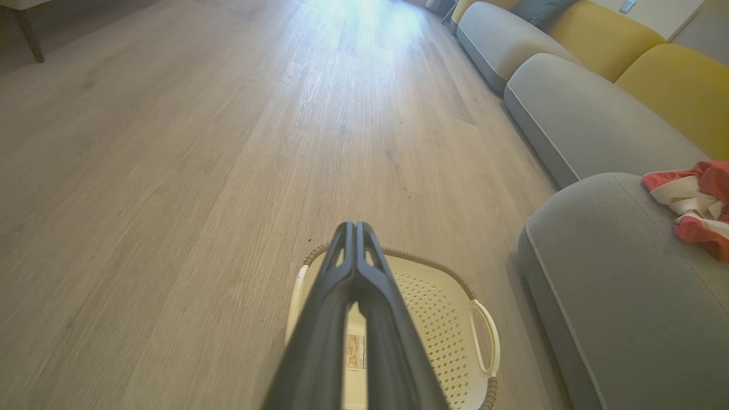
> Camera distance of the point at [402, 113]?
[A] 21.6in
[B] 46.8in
B
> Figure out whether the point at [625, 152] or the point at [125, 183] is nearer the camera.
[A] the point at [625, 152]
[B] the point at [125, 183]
B
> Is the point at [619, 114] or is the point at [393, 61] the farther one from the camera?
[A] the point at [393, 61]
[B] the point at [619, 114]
A
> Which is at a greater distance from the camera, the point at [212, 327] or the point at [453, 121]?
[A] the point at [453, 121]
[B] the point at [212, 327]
A
